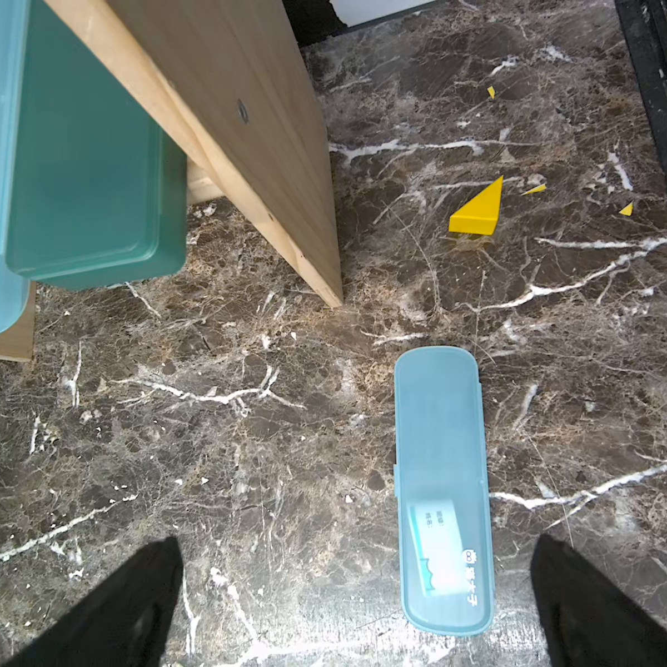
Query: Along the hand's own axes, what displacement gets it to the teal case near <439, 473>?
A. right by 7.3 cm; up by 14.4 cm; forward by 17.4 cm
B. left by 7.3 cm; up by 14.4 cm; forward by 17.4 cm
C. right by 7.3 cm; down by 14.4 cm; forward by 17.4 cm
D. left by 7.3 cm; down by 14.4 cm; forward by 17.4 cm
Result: C.
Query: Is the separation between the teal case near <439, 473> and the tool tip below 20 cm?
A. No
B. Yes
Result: A.
